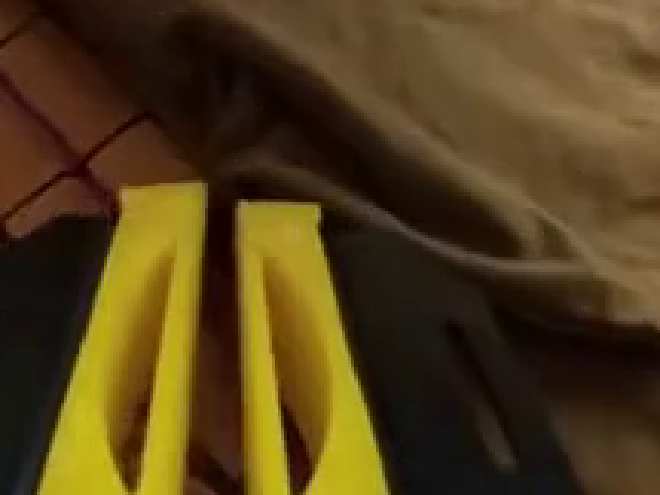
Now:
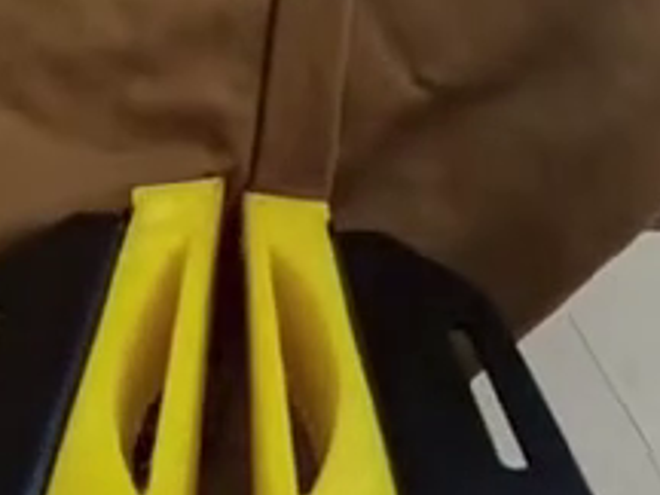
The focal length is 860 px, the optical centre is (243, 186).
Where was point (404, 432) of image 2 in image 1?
on the gripper
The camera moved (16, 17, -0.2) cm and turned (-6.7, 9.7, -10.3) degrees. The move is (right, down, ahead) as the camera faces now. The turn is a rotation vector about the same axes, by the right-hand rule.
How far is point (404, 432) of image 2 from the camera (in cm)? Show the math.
Match in image 1: it moves with the camera, so can't triangulate
Depth by eye ≈ 8.4 cm
